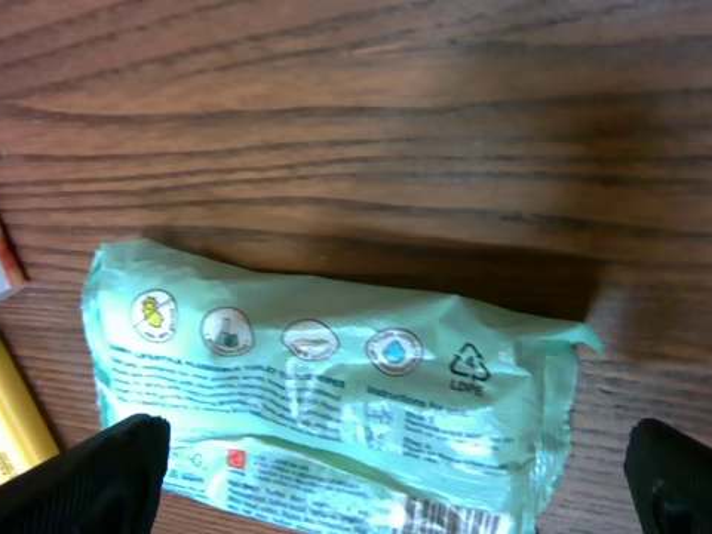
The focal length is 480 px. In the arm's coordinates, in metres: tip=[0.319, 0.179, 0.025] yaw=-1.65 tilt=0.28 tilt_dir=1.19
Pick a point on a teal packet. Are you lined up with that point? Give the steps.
Teal packet: at (362, 401)
Going straight down, the gripper lands at: (413, 405)
Offset right in the image: about -0.012 m
Offset up in the image: about -0.001 m
Image right, in the arm's axes = (cos(yaw), sin(yaw)) = (cos(-1.65), sin(-1.65)) = (-0.079, -0.997)
Image up, in the arm's axes = (-sin(yaw), cos(yaw)) = (0.997, -0.079)
Move = offset right * image right + offset up * image up = -0.012 * (-0.079, -0.997) + (-0.001) * (0.997, -0.079) = (0.000, 0.012) m
New position = tip + move = (0.319, 0.179) + (0.000, 0.012) = (0.319, 0.191) m
Distance to move = sqrt(0.000^2 + 0.012^2) = 0.012 m
Lined up (within 0.02 m)? 0.012 < 0.02, so yes
